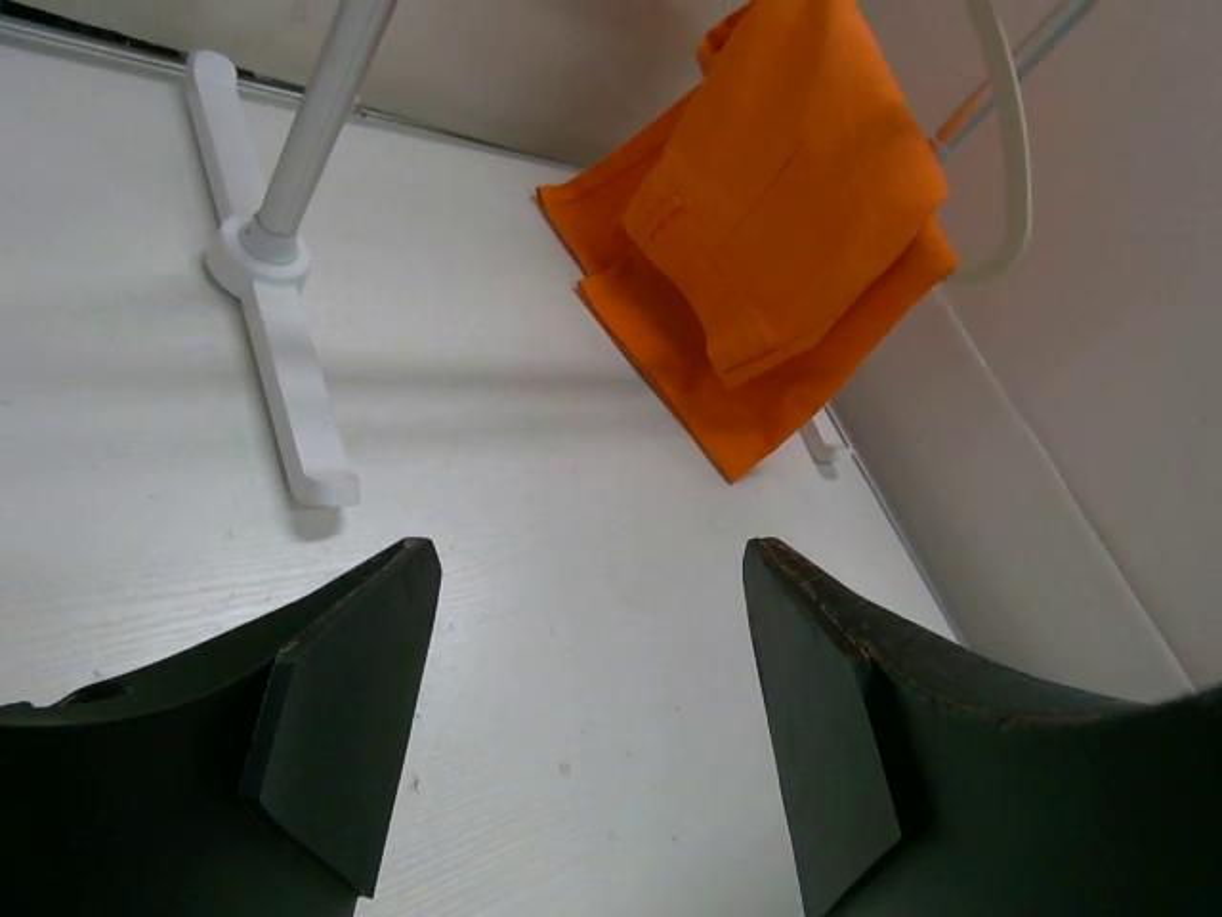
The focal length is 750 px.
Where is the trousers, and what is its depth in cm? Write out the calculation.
Position in the image: (783, 211)
Edges: (618, 346), (906, 101)
Size in the image = sqrt((906 - 618)^2 + (346 - 101)^2) = 378 px
Real size ≈ 29.0 cm
Depth = focal length * real size / size in the image = 750 * 29.0 / 378 = 57.5 cm
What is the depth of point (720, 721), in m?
0.514
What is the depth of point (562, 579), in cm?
50.1
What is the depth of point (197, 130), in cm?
51.3
